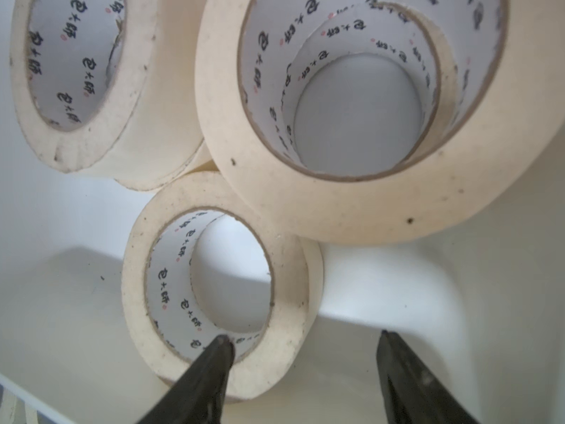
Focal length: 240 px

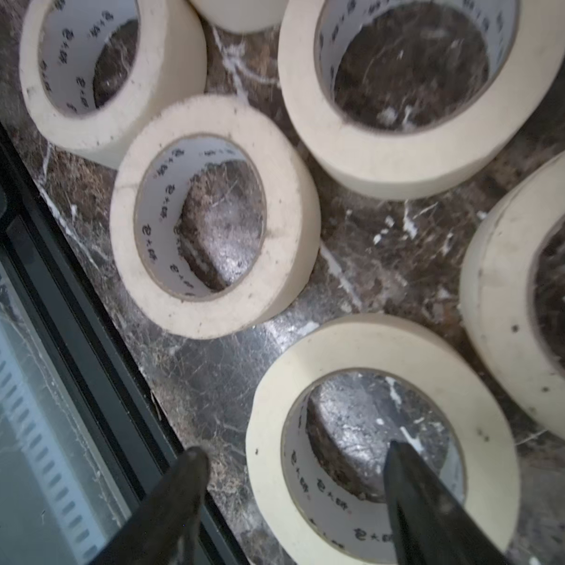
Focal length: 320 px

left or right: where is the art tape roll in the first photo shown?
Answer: Right.
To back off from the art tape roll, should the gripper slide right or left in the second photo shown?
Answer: Right.
